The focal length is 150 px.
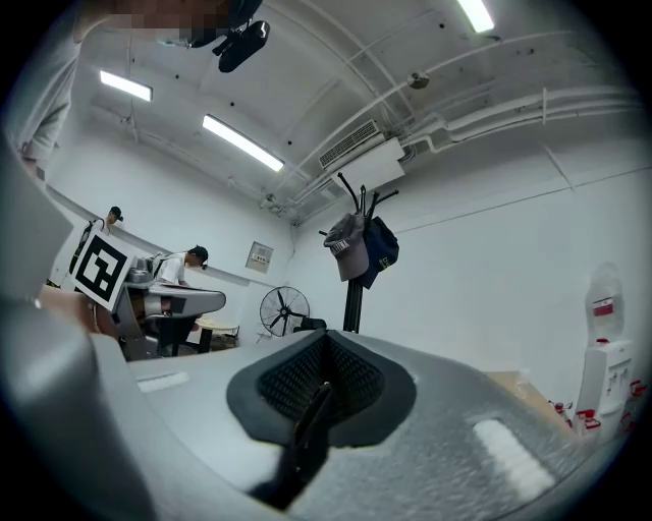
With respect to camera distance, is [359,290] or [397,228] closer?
[359,290]

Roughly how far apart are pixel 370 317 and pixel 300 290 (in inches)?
57.20

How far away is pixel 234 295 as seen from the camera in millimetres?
2530

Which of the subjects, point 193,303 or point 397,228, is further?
point 397,228

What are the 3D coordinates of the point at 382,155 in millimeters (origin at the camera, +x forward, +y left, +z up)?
(1476, -617, 1126)

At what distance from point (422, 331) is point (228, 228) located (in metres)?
3.246

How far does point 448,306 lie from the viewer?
1060mm

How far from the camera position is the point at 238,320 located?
8.176ft

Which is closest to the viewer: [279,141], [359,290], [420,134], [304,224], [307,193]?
[359,290]

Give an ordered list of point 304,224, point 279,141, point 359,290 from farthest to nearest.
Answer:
point 304,224 > point 279,141 > point 359,290

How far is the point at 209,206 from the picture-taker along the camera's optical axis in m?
2.354

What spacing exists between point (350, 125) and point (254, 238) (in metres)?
2.546

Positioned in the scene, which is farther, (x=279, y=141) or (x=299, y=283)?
(x=299, y=283)

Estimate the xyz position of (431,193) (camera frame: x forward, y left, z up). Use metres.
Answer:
(1.499, -1.199, 0.719)

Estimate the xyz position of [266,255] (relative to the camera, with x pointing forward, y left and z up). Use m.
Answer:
(2.997, 1.228, 0.008)

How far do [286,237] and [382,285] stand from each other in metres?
2.436

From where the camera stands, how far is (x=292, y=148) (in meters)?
2.096

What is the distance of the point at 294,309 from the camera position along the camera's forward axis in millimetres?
2300

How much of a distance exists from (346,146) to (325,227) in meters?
1.468

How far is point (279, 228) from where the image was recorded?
3292 millimetres

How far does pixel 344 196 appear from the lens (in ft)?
8.307

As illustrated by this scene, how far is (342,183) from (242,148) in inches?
54.65

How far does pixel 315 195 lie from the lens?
2.703 metres
